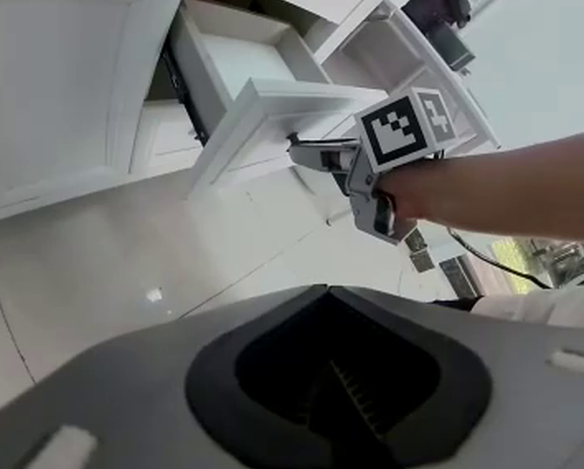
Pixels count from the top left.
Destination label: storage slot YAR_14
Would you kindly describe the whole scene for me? A person's arm reaches in from the right, holding a gripper device with a black-and-white marker cube on it, next to an open white drawer. White cabinetry stands over a pale, shiny tiled floor. A large grey and black part of another device fills the bottom of the view.
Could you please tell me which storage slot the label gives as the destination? The destination is storage slot YAR_14.
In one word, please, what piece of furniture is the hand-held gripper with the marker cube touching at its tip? Drawer
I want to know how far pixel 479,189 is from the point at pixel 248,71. About 417 millimetres apart.
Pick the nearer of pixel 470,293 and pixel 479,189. It's pixel 479,189.
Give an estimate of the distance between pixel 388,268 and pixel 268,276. roughly 744 millimetres
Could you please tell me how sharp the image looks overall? Somewhat soft and blurry
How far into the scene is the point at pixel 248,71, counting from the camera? 390 millimetres or so.
